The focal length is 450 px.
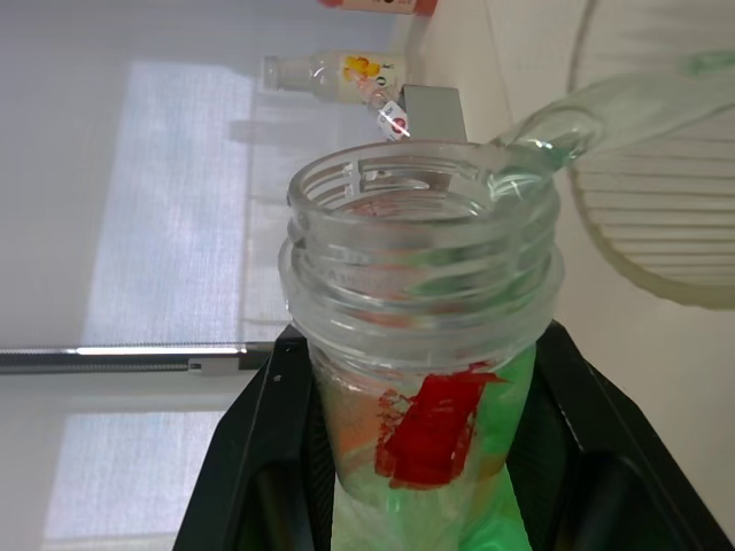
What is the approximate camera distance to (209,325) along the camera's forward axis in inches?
30.77

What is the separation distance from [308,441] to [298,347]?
0.017m

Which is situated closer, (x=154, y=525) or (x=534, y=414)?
(x=534, y=414)

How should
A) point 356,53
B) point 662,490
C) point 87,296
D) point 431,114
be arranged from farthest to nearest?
point 87,296 > point 356,53 > point 431,114 > point 662,490

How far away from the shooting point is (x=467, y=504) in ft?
0.227

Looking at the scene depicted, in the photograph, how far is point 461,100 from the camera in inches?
17.20

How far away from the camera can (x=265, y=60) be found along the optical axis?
1.820ft

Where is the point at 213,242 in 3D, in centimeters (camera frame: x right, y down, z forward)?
(-27.7, -5.8, 82.2)

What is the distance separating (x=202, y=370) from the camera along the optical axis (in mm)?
725

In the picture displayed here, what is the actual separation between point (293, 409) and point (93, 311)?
0.822m

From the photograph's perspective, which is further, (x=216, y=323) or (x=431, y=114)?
(x=216, y=323)

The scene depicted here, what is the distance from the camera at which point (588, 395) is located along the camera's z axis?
6.2 cm

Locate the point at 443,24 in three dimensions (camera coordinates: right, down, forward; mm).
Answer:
(85, -272, 489)

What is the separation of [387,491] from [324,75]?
0.555 metres

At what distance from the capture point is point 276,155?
88.1 centimetres

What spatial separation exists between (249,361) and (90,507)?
307 mm

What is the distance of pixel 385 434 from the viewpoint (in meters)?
0.062

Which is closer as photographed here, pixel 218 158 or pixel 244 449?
pixel 244 449

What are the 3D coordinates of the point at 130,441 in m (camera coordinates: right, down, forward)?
(-0.362, 0.256, 0.691)

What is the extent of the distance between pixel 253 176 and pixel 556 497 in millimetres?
865

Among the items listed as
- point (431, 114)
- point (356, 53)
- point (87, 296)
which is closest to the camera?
point (431, 114)

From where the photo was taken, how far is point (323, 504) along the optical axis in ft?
0.213
